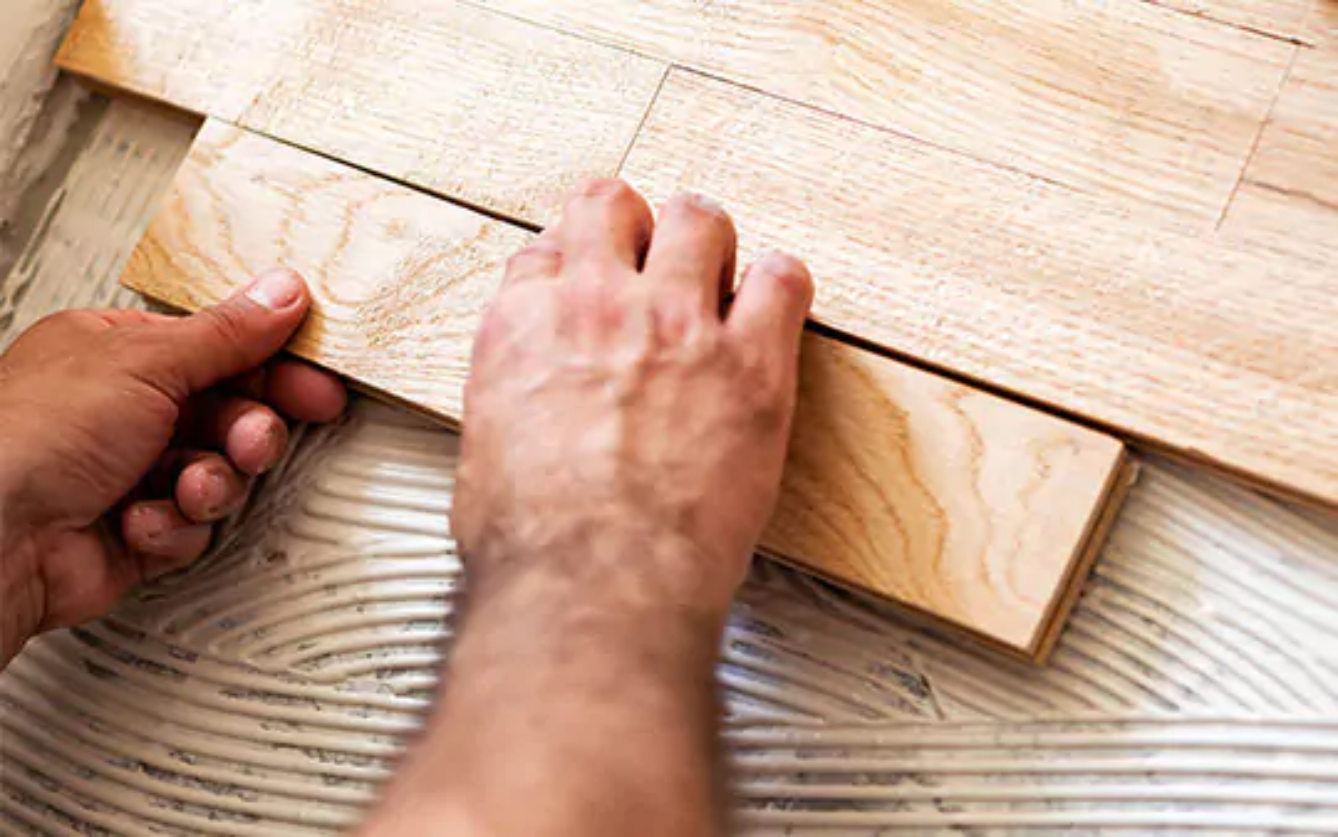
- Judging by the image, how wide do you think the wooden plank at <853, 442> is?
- Roughly 61 millimetres.
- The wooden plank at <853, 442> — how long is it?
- Roughly 280 millimetres.
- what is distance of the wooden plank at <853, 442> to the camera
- Roughly 568 millimetres.
